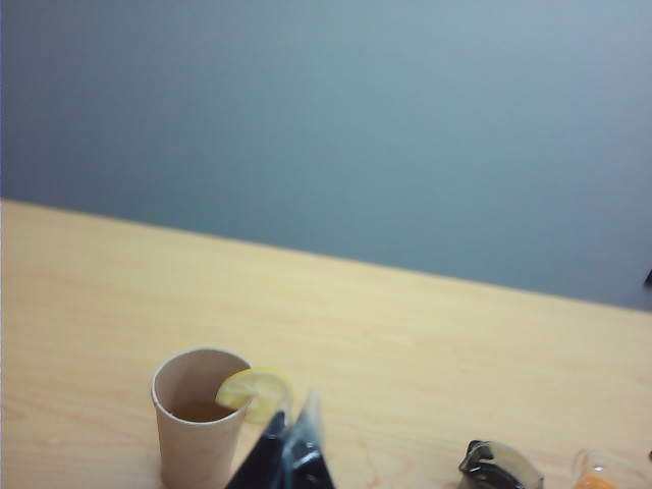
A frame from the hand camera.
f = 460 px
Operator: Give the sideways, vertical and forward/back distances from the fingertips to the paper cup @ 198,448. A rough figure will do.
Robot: 0.09m to the left, 0.20m down and 0.15m forward.
